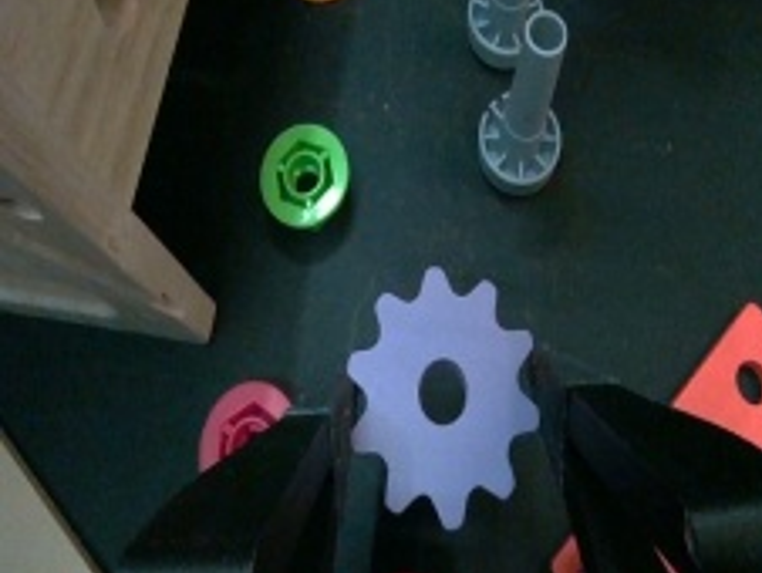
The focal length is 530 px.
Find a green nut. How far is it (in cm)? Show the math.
Pixel: (305, 173)
Edge pixels: (261, 176), (348, 176)
Apparent size = 348 - 261 = 87 px
Physical size ~ 3.4 cm
Distance = focal length * physical size / apparent size = 530 * 3.4 / 87 = 20.7 cm
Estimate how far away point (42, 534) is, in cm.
17.6
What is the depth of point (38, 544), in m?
0.175
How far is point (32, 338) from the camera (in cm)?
20.2
